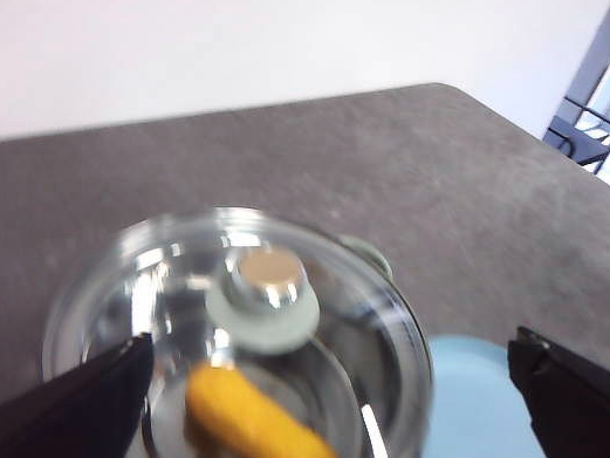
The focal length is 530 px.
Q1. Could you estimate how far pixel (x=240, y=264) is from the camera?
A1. Around 326 millimeters

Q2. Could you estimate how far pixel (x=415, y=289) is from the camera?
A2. Around 623 millimeters

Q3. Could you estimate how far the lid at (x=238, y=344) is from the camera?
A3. Around 330 millimeters

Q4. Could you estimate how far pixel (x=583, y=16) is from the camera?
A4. Around 1377 millimeters

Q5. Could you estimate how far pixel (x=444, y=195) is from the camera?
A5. Around 796 millimeters

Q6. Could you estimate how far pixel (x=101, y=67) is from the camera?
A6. Around 718 millimeters

